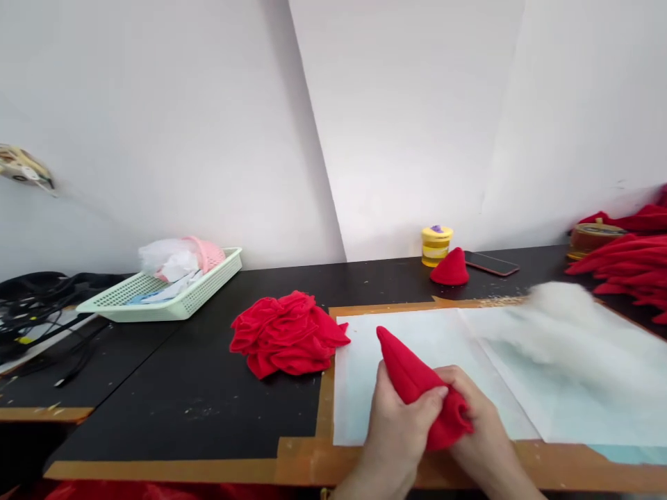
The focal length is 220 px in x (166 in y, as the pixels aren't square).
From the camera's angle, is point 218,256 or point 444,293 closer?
point 444,293

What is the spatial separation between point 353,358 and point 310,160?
0.61 m

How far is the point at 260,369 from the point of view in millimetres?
377

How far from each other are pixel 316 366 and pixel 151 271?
0.68 meters

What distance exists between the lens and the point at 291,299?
41.7 centimetres

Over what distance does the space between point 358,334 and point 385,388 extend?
195 mm

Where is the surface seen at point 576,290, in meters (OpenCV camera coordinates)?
(0.439, 0.098, 0.383)

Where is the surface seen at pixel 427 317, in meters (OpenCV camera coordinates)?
(0.200, 0.190, 0.457)

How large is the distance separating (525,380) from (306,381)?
1.093ft

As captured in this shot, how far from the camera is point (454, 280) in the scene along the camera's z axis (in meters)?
0.55

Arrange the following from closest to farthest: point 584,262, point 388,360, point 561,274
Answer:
point 388,360 < point 584,262 < point 561,274

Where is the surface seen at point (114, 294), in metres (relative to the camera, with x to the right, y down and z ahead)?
(-0.614, 0.165, 0.626)

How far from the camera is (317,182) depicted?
0.60 meters

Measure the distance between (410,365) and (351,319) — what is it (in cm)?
23.9

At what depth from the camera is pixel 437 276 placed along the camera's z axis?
571 millimetres

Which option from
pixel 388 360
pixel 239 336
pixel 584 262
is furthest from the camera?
pixel 584 262

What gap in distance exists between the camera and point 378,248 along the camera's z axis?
70.4 cm

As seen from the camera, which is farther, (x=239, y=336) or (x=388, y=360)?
(x=239, y=336)

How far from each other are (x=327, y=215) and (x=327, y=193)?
8.6 centimetres

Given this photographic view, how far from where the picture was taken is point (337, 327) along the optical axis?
0.45 m

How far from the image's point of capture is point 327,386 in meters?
0.35

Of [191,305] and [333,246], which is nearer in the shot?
[191,305]

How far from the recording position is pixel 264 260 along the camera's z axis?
78.5 centimetres
